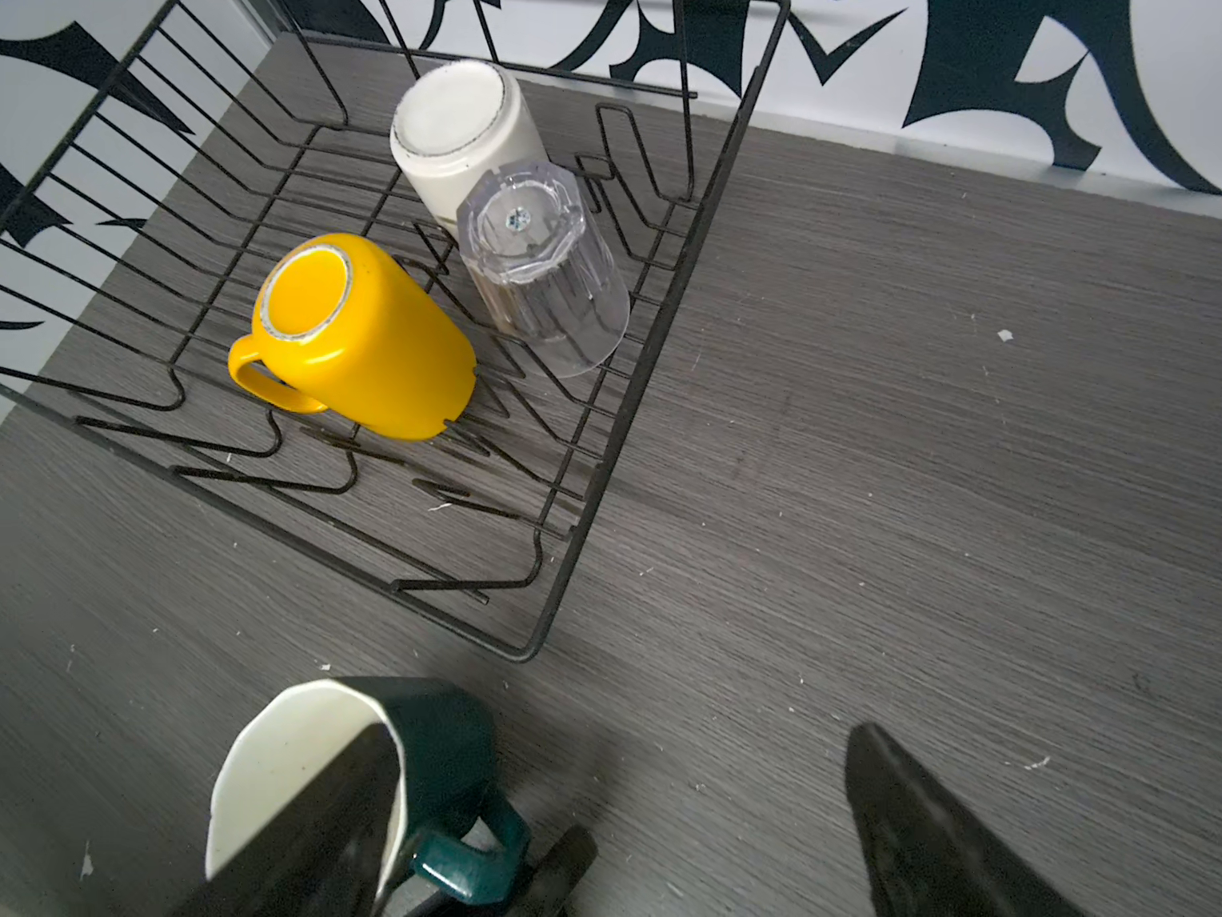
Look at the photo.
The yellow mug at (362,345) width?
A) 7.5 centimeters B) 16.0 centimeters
A
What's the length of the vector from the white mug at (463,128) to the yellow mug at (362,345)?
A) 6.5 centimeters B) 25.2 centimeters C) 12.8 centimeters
C
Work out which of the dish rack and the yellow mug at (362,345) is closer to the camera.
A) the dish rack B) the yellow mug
B
